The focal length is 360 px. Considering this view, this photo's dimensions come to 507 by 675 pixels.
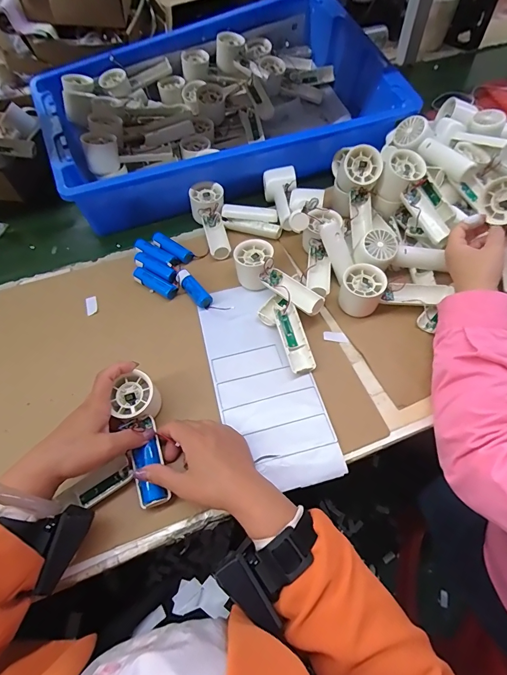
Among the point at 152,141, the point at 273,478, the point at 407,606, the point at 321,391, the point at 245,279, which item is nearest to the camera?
the point at 273,478

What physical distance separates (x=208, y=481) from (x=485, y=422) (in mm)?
290

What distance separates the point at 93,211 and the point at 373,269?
46.5 centimetres

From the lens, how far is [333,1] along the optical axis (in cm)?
73.8

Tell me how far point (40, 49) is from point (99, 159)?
38.6 cm

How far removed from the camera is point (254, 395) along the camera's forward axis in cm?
46.2

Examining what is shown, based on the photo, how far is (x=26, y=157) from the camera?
2.138ft

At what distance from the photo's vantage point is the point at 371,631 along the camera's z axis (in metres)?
0.29

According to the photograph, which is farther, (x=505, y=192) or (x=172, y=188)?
(x=172, y=188)

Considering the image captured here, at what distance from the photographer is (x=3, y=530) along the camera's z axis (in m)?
0.30

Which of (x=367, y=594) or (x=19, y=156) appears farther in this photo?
(x=19, y=156)

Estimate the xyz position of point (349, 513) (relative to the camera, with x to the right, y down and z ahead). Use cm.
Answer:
(28.0, 51.3, 104.4)

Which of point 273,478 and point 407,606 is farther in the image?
point 407,606

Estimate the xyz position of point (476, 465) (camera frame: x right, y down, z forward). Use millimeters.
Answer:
(220, 126, 354)

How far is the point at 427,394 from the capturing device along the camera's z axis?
17.67 inches

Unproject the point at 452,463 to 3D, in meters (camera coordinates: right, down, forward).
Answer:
(0.211, 0.134, 0.381)

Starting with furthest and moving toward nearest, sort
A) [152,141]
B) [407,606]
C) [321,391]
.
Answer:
[407,606] > [152,141] > [321,391]

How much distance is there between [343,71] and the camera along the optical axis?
760mm

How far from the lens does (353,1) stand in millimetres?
958

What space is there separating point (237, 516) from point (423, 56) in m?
1.22

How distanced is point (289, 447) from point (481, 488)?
19.5 cm

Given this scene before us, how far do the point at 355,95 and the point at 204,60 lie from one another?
1.082 ft

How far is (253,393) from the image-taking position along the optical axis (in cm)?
46.3
